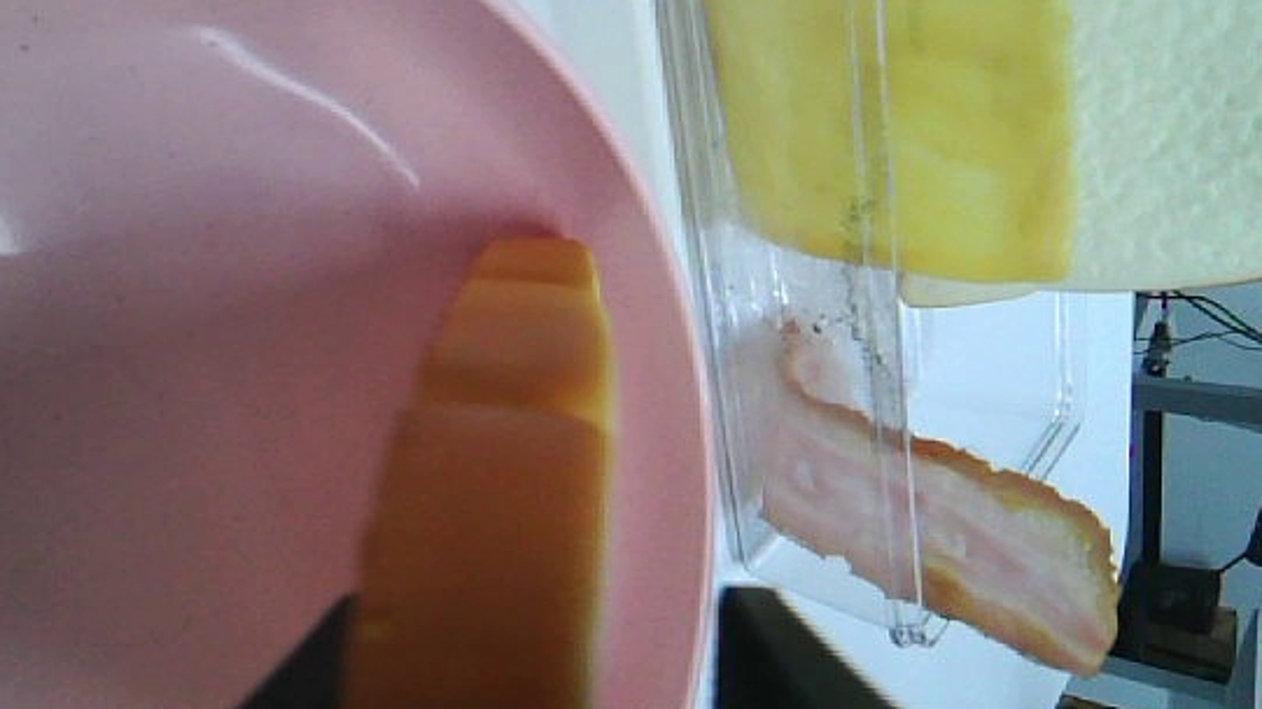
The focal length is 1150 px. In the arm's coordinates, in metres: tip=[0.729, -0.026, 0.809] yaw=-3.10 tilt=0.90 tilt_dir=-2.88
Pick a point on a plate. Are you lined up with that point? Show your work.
Plate: pixel (173, 138)
Spot straight below the gripper: (154, 525)
Offset right in the picture ≈ 0.005 m
Offset up in the picture ≈ 0.054 m
Picture right, in the arm's axes = (cos(yaw), sin(yaw)) = (cos(-3.10), sin(-3.10)) = (-0.999, -0.042)
Picture up, in the arm's axes = (-sin(yaw), cos(yaw)) = (0.042, -0.999)
Move = offset right × picture right + offset up × picture up = 0.005 × (-0.999, -0.042) + 0.054 × (0.042, -0.999) = (-0.003, -0.054) m
New position = tip + move = (0.729, -0.026) + (-0.003, -0.054) = (0.726, -0.080) m
Distance to move = √((-0.003)² + (-0.054)²) = 0.054 m
Lined up (within 0.02 m)? 0.054 ≥ 0.02, so no
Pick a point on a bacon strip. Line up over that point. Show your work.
Bacon strip: pixel (1018, 565)
Spot straight below the gripper: (154, 525)
Offset right in the picture ≈ 0.154 m
Offset up in the picture ≈ -0.031 m
Picture right, in the arm's axes = (cos(yaw), sin(yaw)) = (cos(-3.10), sin(-3.10)) = (-0.999, -0.042)
Picture up, in the arm's axes = (-sin(yaw), cos(yaw)) = (0.042, -0.999)
Move = offset right × picture right + offset up × picture up = 0.154 × (-0.999, -0.042) + (-0.031) × (0.042, -0.999) = (-0.155, 0.025) m
New position = tip + move = (0.729, -0.026) + (-0.155, 0.025) = (0.574, -0.001) m
Distance to move = √((-0.155)² + 0.025²) = 0.157 m
Lined up before the move (within 0.02 m)? 0.157 ≥ 0.02, so no
